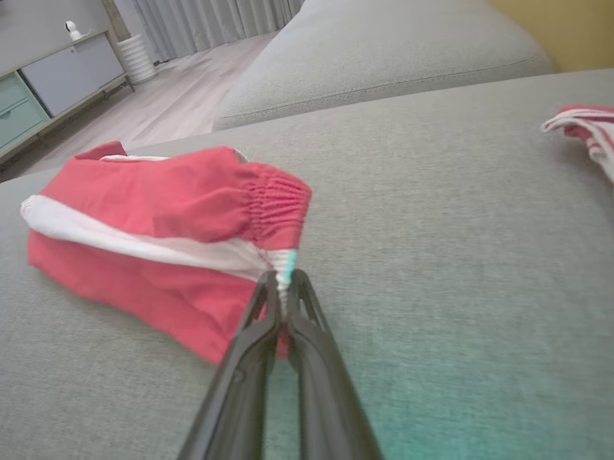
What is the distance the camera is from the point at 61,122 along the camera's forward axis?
245.3 centimetres

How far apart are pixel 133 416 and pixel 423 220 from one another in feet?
0.580

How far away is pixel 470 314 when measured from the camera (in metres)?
0.136

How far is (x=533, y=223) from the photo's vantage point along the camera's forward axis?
16.5cm

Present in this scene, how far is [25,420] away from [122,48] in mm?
3456

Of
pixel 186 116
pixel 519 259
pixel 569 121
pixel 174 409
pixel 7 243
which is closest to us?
pixel 174 409

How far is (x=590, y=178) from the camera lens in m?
0.183

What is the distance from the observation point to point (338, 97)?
516 millimetres

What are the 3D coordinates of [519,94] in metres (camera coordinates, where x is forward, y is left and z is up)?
(0.287, -0.179, 0.115)

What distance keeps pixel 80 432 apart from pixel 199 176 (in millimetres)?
135

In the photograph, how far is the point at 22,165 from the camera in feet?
6.238

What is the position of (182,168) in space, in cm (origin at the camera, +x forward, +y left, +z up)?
(11.4, 4.6, 2.2)

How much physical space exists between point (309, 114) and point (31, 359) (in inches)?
12.76

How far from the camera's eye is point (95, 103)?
2.747 metres

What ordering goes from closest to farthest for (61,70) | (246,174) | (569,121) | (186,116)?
(246,174) < (569,121) < (186,116) < (61,70)

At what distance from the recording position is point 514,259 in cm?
15.2

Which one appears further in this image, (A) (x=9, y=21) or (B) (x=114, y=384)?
(A) (x=9, y=21)

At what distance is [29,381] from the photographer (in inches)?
6.13

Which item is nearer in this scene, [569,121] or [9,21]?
[569,121]

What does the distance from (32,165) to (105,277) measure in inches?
93.35

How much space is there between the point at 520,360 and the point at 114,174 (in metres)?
0.217

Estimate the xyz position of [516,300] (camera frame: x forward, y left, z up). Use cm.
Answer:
(13.7, -8.8, -3.0)
